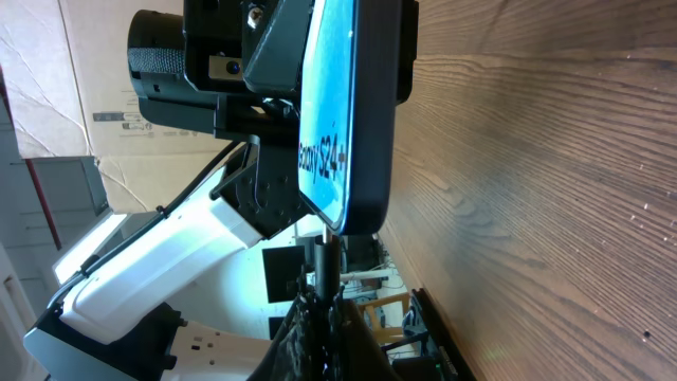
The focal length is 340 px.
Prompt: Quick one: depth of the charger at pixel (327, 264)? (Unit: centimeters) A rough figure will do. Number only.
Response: 9

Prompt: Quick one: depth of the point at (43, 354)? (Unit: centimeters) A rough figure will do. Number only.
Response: 29

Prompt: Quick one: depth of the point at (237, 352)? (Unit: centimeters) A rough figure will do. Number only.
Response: 38

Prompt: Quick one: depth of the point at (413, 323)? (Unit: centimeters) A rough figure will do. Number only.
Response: 53

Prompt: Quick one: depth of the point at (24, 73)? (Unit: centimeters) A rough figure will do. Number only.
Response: 72

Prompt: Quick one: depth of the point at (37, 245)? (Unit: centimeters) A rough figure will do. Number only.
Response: 289

